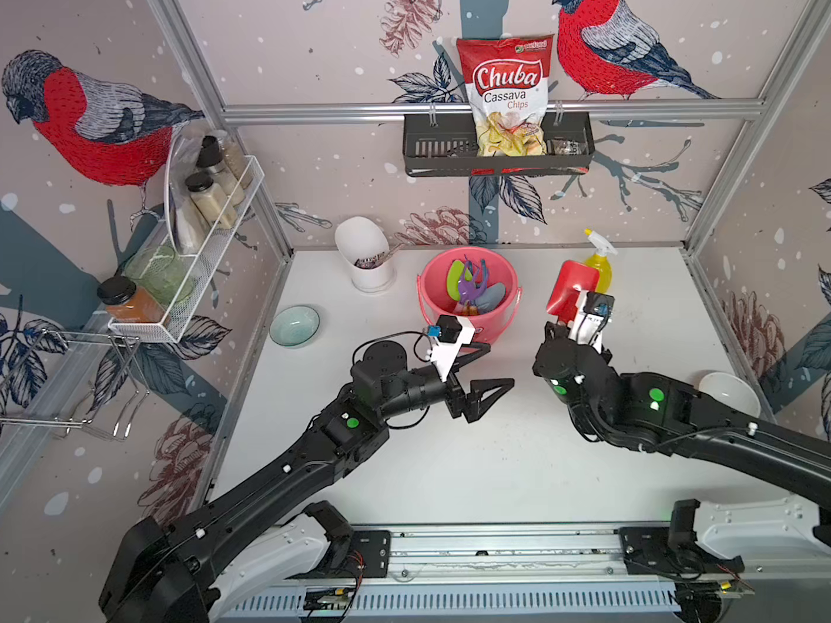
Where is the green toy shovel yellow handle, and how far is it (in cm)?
(452, 278), 99.8 cm
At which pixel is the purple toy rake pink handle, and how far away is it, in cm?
(473, 281), 98.3 cm
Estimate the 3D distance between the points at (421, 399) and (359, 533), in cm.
34.4
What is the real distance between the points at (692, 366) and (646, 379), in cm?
58.6
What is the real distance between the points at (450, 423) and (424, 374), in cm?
32.7
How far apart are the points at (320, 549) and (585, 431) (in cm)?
42.0
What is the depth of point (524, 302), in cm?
92.1
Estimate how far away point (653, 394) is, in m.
0.48
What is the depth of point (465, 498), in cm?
80.7
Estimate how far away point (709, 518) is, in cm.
62.6
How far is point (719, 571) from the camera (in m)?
0.71
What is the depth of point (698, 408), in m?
0.47
